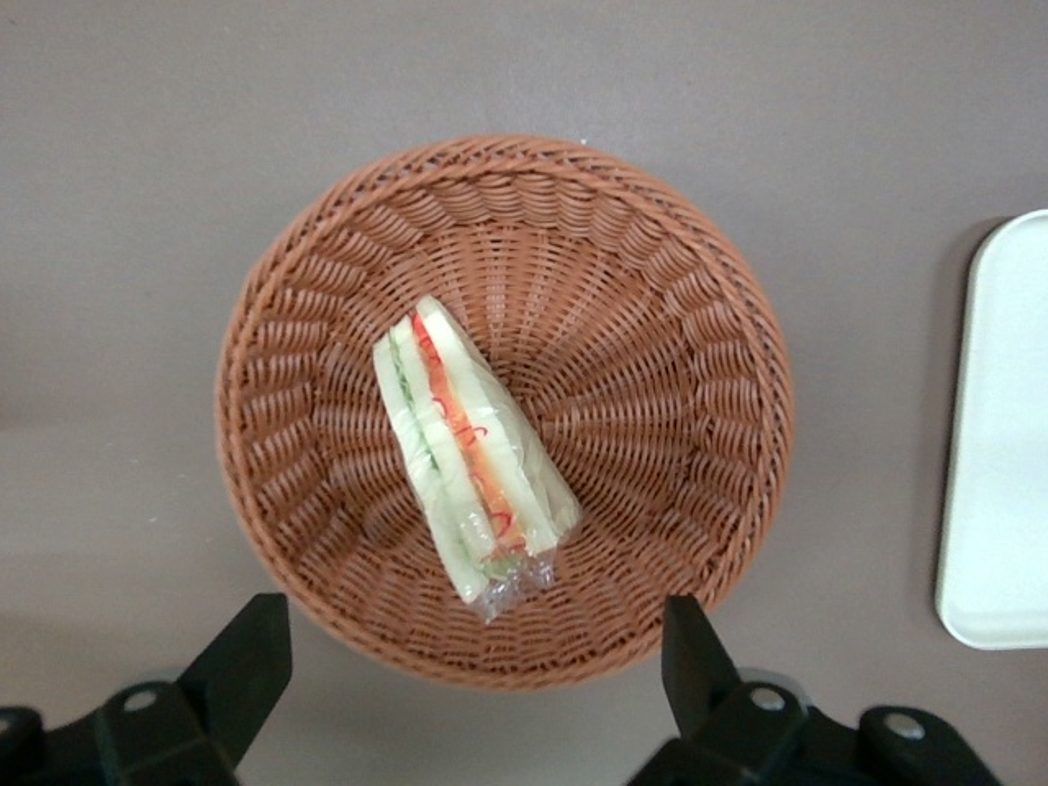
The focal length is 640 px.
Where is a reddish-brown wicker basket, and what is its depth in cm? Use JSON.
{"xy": [686, 328], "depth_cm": 34.4}
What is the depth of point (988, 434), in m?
0.37
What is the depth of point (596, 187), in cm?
28.5
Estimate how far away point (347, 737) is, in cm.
43.0
